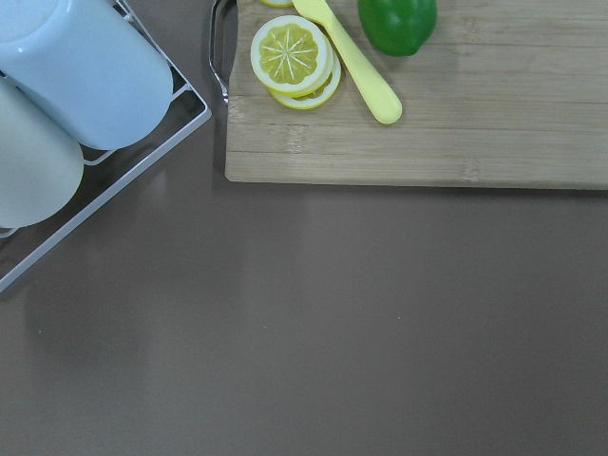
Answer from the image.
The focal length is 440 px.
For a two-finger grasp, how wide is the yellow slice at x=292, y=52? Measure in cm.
It measures about 6.3cm.
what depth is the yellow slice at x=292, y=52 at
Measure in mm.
Estimated at 328mm.
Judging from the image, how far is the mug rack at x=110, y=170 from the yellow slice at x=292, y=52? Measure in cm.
Estimated: 17.0cm.
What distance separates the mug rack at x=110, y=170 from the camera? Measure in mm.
352mm, roughly.
